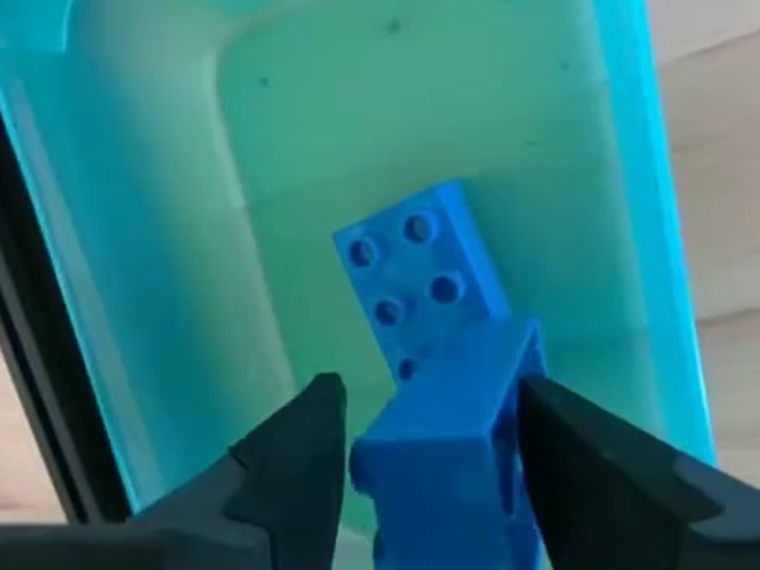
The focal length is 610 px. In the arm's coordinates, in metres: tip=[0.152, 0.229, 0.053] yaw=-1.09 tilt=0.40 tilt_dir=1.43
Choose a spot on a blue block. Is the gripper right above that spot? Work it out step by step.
Blue block: at (449, 465)
Where the gripper would land: (427, 408)
Gap right in the image ≈ 0.009 m
Gap up in the image ≈ -0.002 m
Image right, in the arm's axes = (cos(yaw), sin(yaw)) = (cos(-1.09), sin(-1.09)) = (0.462, -0.887)
Image up, in the arm's axes = (-sin(yaw), cos(yaw)) = (0.887, 0.462)
Move = gap right × image right + gap up × image up = 0.009 × (0.462, -0.887) + (-0.002) × (0.887, 0.462) = (0.002, -0.009) m
New position = tip + move = (0.152, 0.229) + (0.002, -0.009) = (0.154, 0.220) m
Distance to move = √(0.002² + (-0.009)²) = 0.009 m
Lined up (within 0.02 m)? 0.009 < 0.02, so yes
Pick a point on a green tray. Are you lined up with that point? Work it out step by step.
Green tray: at (177, 203)
Where the gripper would land: (427, 408)
Gap right in the image ≈ -0.094 m
Gap up in the image ≈ 0.040 m
Image right, in the arm's axes = (cos(yaw), sin(yaw)) = (cos(-1.09), sin(-1.09)) = (0.462, -0.887)
Image up, in the arm's axes = (-sin(yaw), cos(yaw)) = (0.887, 0.462)
Move = gap right × image right + gap up × image up = -0.094 × (0.462, -0.887) + 0.040 × (0.887, 0.462) = (-0.008, 0.102) m
New position = tip + move = (0.152, 0.229) + (-0.008, 0.102) = (0.144, 0.331) m
Distance to move = √((-0.008)² + 0.102²) = 0.102 m
Lined up (within 0.02 m)? 0.102 ≥ 0.02, so no
